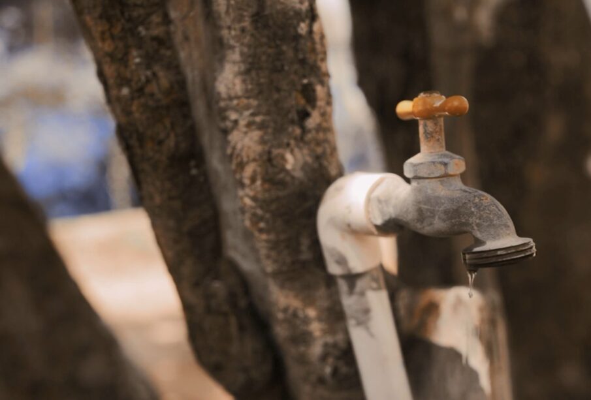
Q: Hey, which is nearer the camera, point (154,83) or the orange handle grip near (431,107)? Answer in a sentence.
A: From the camera's viewpoint, the closer of point (154,83) and the orange handle grip near (431,107) is the orange handle grip near (431,107).
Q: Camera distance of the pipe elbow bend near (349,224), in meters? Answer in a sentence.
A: The depth of the pipe elbow bend near (349,224) is 0.520 m.
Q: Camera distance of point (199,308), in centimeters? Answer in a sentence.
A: From the lens, point (199,308) is about 59.5 cm away.
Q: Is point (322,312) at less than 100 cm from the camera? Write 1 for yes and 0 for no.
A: 1
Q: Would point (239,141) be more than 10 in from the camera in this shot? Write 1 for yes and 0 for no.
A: 1
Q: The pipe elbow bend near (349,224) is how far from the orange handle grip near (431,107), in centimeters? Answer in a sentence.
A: As the crow flies, the orange handle grip near (431,107) to the pipe elbow bend near (349,224) is 8.5 cm.
